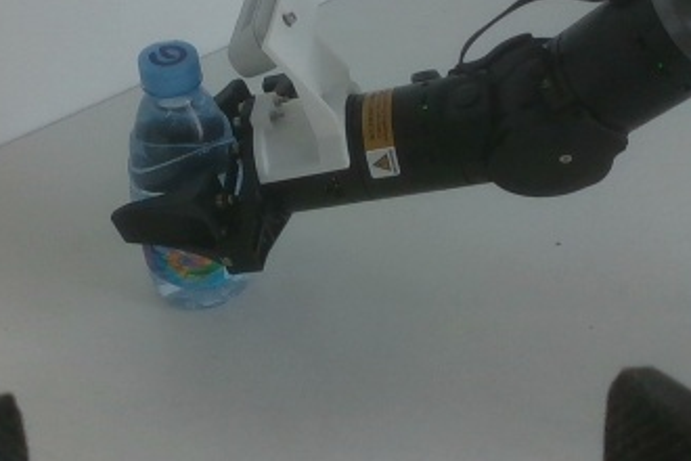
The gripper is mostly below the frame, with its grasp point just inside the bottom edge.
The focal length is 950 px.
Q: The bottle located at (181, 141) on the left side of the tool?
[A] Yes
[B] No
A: A
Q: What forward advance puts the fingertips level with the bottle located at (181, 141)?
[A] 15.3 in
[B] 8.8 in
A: A
